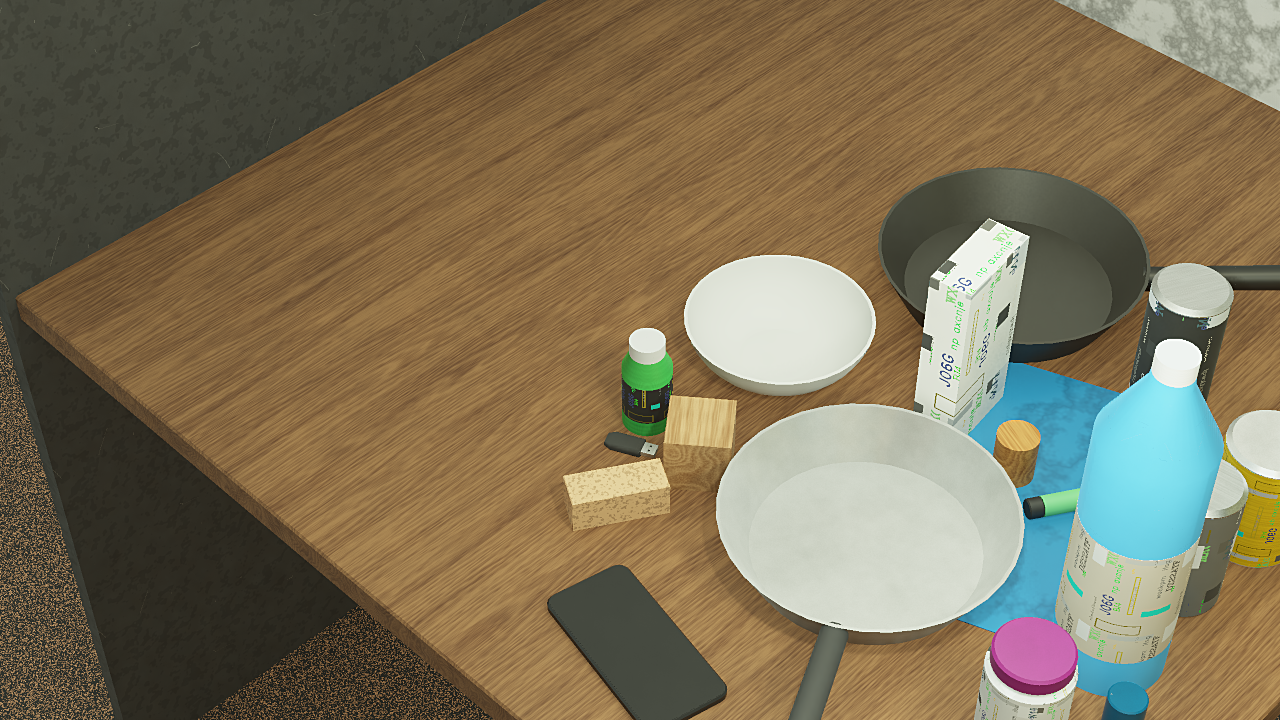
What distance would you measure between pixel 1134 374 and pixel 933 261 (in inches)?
8.98

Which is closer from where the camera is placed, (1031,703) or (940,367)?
(1031,703)

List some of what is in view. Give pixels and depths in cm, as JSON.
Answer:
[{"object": "jar", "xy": [1028, 672], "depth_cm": 141.4}]

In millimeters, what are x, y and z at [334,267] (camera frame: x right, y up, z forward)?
(-279, 84, 1921)

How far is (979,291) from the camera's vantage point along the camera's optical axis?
163.3cm

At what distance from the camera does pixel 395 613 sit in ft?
5.34

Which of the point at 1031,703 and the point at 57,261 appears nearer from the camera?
the point at 1031,703

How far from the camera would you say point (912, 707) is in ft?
5.13

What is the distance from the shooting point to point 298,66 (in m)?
2.01

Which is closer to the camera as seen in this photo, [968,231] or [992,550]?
[992,550]

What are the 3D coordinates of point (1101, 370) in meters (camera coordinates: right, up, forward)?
(0.400, -0.009, 1.823)

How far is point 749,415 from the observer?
1.78 meters

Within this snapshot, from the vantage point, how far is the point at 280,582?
7.879 ft

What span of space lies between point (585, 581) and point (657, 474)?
110 mm

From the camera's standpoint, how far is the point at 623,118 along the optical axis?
2.08 m

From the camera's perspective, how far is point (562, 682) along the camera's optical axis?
1.58 m

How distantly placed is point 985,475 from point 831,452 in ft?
0.42

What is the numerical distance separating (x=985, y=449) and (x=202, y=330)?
69.3 cm
